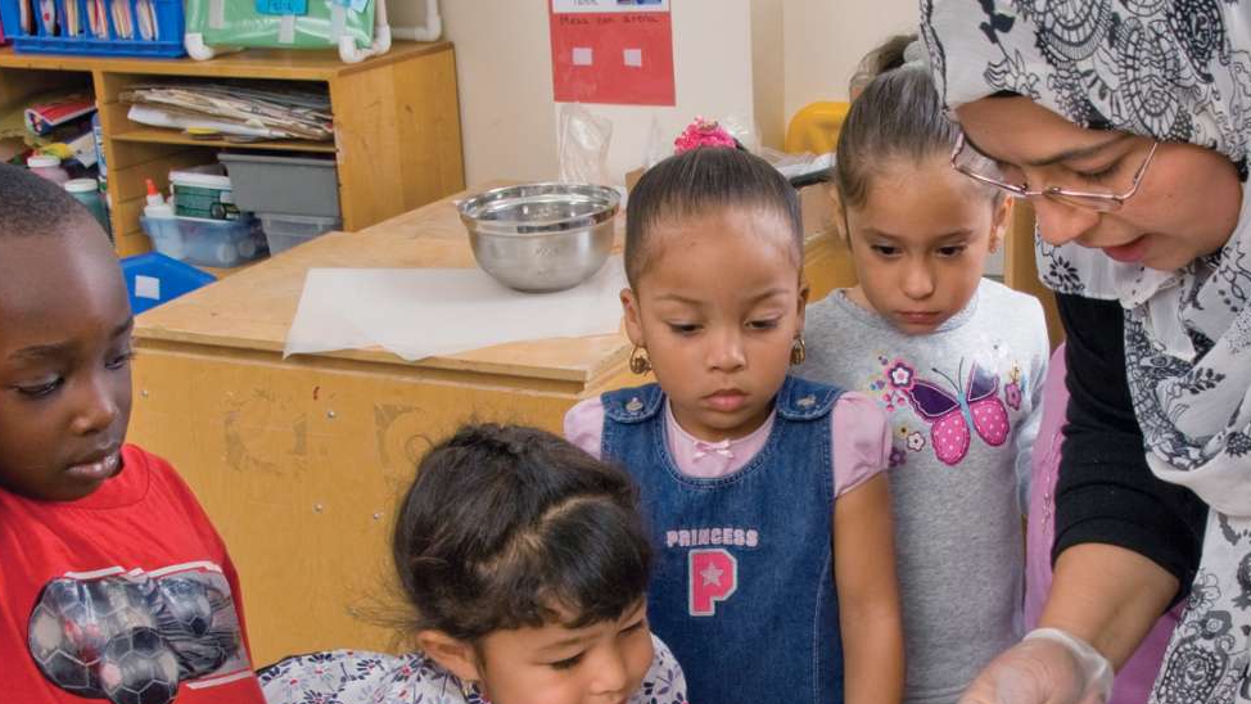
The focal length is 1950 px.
Which is nearer in depth, the stainless steel mixing bowl @ (541, 233) or the girl in denim overall @ (750, 487)? Answer in a sentence. Answer: In the comparison between the stainless steel mixing bowl @ (541, 233) and the girl in denim overall @ (750, 487), the closer to the camera is the girl in denim overall.
Find the distance between the white paper on counter @ (442, 308) and the stainless steel mixing bowl @ (541, 233). Use feet. Answer in a sentence. Answer: The estimated distance from the stainless steel mixing bowl @ (541, 233) to the white paper on counter @ (442, 308) is 0.5 ft.
Estimate the real-world distance between the eyeglasses @ (1055, 194) and the girl in denim overall @ (750, 487). Use feet. Answer in a sentence. Answer: distance from the eyeglasses @ (1055, 194) to the girl in denim overall @ (750, 487) is roughly 1.6 ft
